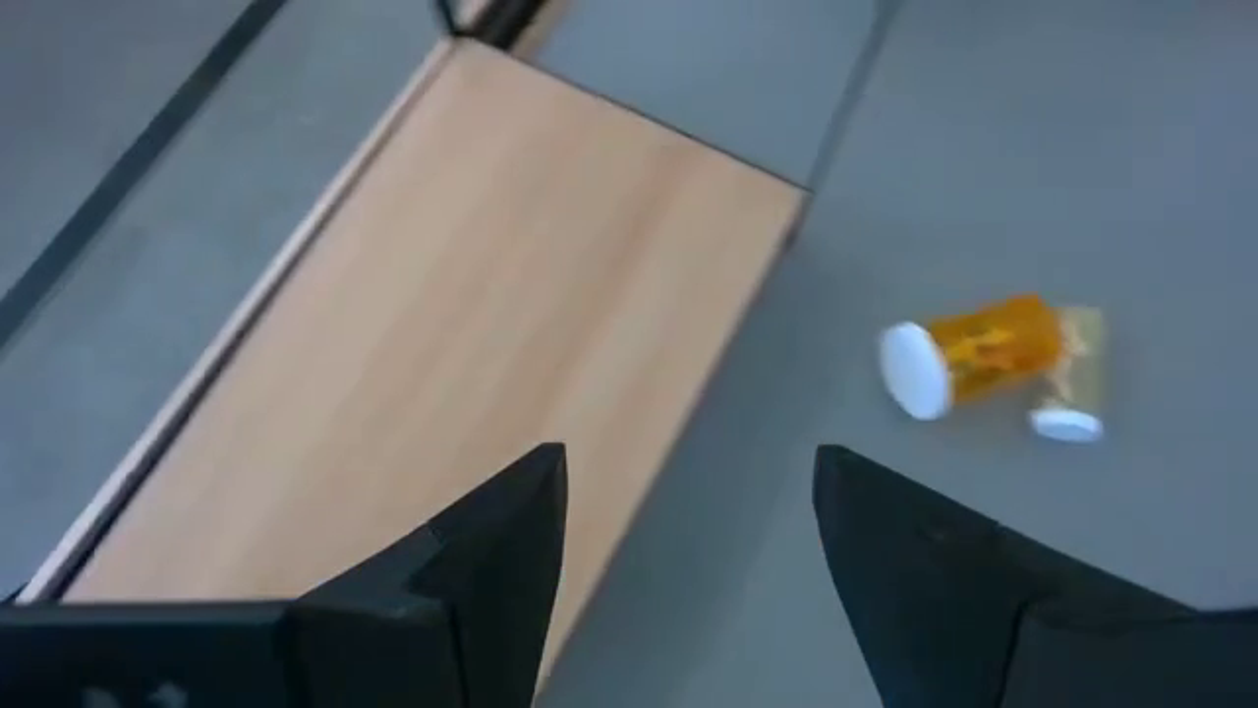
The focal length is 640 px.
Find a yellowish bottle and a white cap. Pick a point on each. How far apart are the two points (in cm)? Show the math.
Yellowish bottle: at (954, 356), depth ≈ 28.2 cm
White cap: at (914, 376), depth ≈ 28.9 cm
Gap across the image ≈ 1.7 cm
Depth gap = 28.9 - 28.2 = 0.7 cm
Straight-line distance = √(gap across the image² + depth gap²) = √(1.7² + 0.7²) = 1.8 cm
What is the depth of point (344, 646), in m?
0.041
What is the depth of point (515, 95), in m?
0.319
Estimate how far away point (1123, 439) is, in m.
0.304
